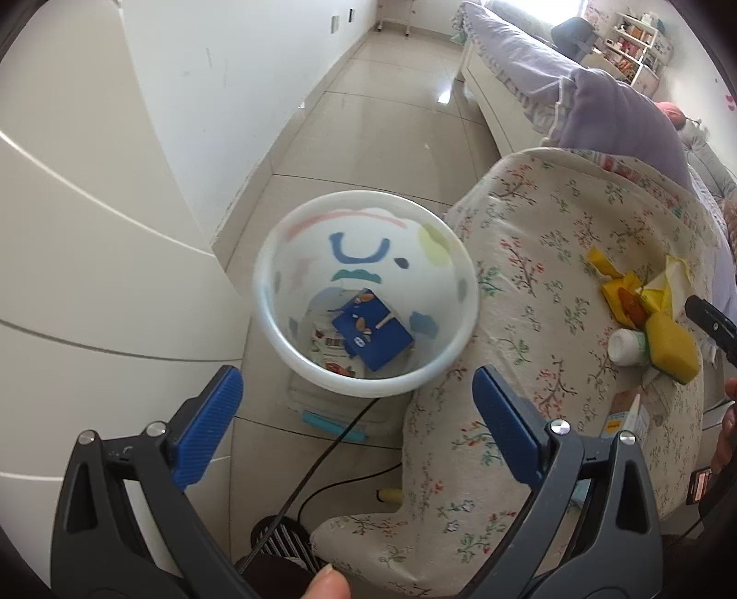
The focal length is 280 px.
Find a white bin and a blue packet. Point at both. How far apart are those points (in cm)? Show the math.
White bin: pixel (369, 295), depth ≈ 38.4 cm
Blue packet: pixel (373, 334), depth ≈ 36.1 cm
Difference across the image ≈ 5.0 cm
Depth difference = 38.4 − 36.1 = 2.3 cm
Straight-line distance = √(difference across the image² + depth difference²) = √(5.0² + 2.3²) = 5.5 cm
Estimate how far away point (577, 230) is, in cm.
27.1
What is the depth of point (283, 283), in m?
0.277
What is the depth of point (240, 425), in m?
0.427
